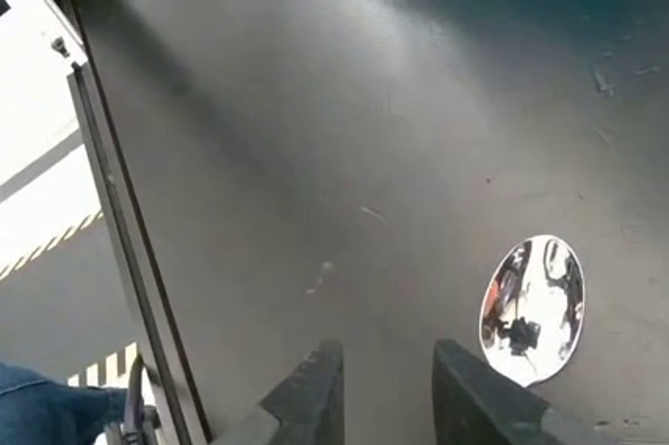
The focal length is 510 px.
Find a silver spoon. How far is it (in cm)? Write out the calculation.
Location: (535, 296)
Edge pixels: (485, 298), (582, 322)
Size in pixels = sqrt((582 - 485)^2 + (322 - 298)^2) = 100 px
Real size ≈ 3.7 cm
Distance = focal length * real size / size in pixels = 510 * 3.7 / 100 = 18.9 cm
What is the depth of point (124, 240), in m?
0.282
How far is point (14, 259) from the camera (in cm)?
155.8
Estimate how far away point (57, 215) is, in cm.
153.7
